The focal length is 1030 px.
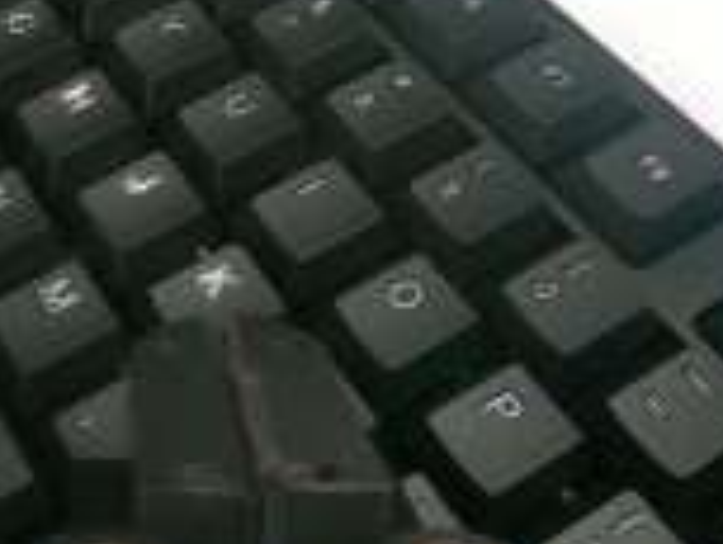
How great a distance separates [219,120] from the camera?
147mm

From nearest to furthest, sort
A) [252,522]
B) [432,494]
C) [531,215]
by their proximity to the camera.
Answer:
1. [252,522]
2. [432,494]
3. [531,215]

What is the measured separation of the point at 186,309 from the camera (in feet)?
0.43

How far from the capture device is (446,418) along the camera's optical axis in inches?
4.94

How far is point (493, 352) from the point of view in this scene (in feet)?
0.45

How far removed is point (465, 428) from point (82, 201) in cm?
5.8

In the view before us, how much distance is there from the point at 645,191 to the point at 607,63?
24 mm

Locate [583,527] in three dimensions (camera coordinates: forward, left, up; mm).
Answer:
(120, -24, -28)

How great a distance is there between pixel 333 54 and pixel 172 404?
84mm

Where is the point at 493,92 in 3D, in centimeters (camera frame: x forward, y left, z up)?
(15.6, -1.8, 2.5)

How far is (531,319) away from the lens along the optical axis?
5.27 inches

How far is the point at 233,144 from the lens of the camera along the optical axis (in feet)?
0.47

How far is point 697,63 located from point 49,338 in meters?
0.12

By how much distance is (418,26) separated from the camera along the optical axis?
16.3 cm

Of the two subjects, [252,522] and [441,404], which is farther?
[441,404]

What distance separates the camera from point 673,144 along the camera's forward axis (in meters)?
0.15

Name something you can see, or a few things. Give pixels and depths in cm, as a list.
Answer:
- keyboard (144, 82): 15.0 cm

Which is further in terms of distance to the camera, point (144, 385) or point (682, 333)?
point (682, 333)
